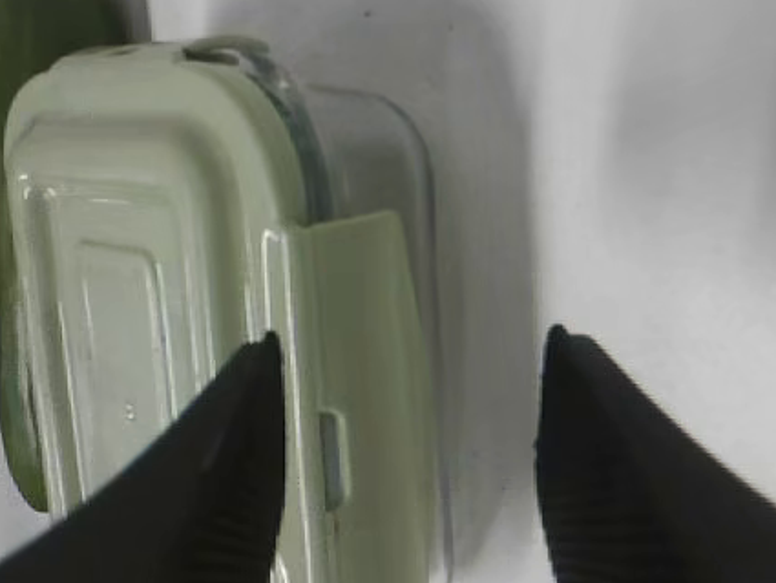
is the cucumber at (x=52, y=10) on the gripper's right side Nope.
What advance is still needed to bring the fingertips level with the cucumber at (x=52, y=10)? 14.9 centimeters.
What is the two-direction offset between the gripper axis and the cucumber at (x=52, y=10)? Left by 9.4 centimeters, up by 2.1 centimeters.
